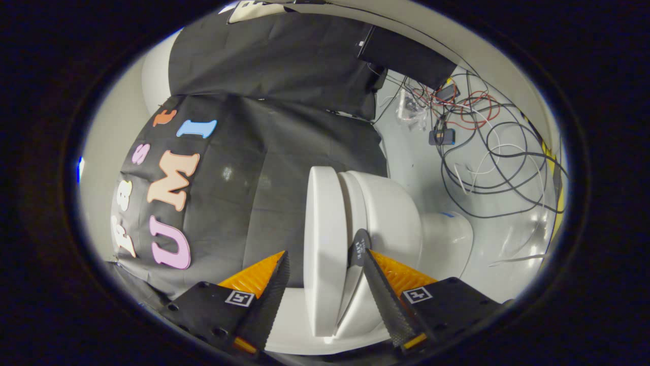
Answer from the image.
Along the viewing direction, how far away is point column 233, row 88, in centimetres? around 80.9 centimetres
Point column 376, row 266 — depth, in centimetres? around 10.8 centimetres
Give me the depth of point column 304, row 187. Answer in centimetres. around 76.5 centimetres
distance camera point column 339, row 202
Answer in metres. around 0.166 metres
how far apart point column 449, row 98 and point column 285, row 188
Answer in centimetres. around 77.1 centimetres
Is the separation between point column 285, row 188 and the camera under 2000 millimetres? yes
